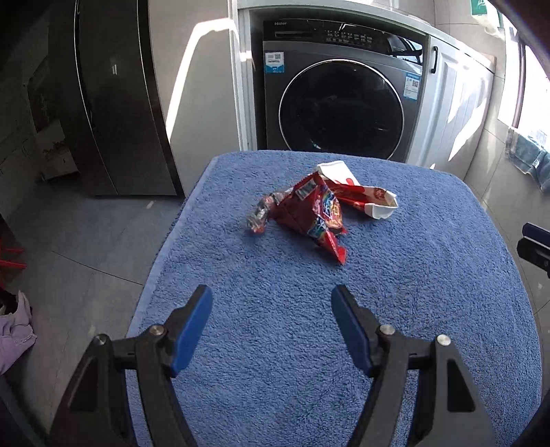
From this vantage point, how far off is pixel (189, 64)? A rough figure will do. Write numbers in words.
twenty inches

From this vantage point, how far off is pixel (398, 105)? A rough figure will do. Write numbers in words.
twenty-two inches

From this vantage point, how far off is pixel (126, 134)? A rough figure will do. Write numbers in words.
thirty-one inches

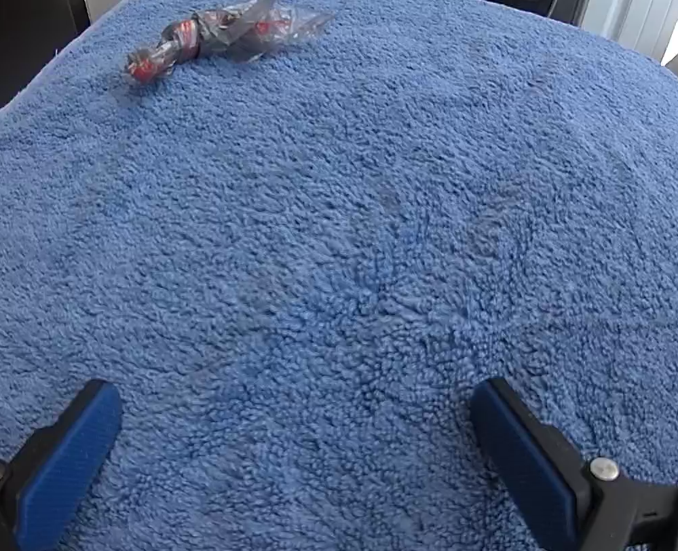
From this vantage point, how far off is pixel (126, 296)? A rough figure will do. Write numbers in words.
five inches

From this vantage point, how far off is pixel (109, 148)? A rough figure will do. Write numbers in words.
seven inches

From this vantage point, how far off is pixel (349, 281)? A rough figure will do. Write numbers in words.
five inches

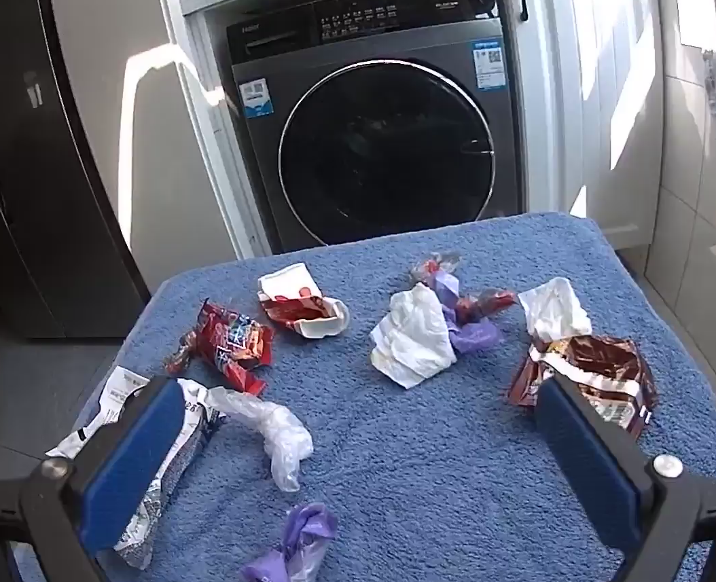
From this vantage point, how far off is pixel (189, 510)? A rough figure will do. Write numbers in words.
ten inches

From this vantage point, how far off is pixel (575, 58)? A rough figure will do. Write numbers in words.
twenty-nine inches

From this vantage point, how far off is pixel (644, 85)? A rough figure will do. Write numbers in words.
twenty-nine inches

